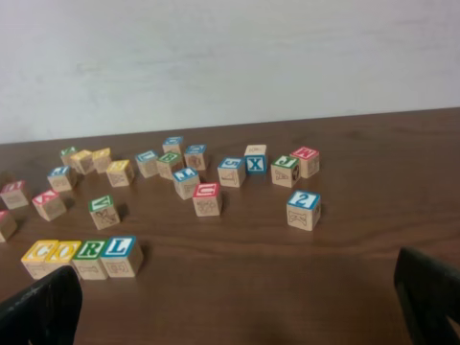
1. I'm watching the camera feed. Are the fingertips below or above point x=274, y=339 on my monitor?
Above.
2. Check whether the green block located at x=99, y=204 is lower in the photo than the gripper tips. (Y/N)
N.
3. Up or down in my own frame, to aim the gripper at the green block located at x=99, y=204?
Down.
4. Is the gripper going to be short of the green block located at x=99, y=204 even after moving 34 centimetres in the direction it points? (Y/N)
N.
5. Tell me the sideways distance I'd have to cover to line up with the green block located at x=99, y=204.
Left: 164 millimetres.
